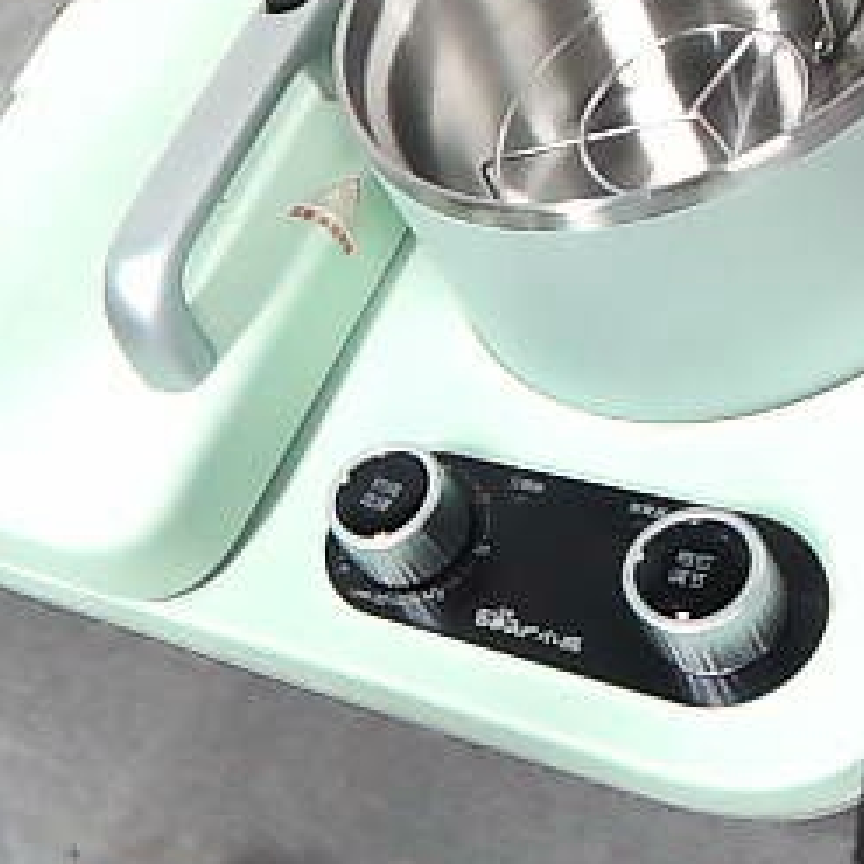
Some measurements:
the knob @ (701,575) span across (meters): 0.032
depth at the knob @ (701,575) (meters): 0.356
